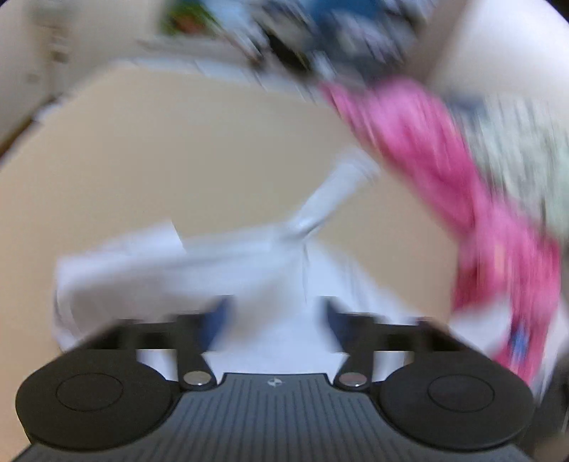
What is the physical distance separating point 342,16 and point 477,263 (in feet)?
6.99

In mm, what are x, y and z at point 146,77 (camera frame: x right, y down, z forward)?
(-568, -707, 893)

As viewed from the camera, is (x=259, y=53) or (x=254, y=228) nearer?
(x=254, y=228)

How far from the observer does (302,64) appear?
62.26 inches

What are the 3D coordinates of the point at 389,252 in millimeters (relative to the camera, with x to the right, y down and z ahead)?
(287, 28, 654)

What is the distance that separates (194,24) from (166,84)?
3.574ft

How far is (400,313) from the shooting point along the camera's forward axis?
530 millimetres

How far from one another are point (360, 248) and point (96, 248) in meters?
0.56

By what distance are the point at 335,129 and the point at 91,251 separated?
1057 millimetres

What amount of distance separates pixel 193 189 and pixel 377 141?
32.99 inches

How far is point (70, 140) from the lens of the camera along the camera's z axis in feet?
1.67

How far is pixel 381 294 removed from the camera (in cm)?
54.6

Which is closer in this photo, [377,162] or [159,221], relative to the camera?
[159,221]

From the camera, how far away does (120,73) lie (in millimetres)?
875

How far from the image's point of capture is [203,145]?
66.5cm

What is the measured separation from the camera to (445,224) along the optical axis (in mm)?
894

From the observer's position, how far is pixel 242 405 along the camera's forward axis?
0.172 ft

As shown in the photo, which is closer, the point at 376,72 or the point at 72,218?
the point at 72,218

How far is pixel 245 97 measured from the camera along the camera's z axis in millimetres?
1011

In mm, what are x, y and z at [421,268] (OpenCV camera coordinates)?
(395, 75, 666)

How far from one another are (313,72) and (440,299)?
5.602 ft

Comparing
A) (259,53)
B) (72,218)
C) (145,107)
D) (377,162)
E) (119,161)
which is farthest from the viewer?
(259,53)

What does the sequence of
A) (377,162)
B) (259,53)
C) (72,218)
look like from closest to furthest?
(72,218)
(377,162)
(259,53)
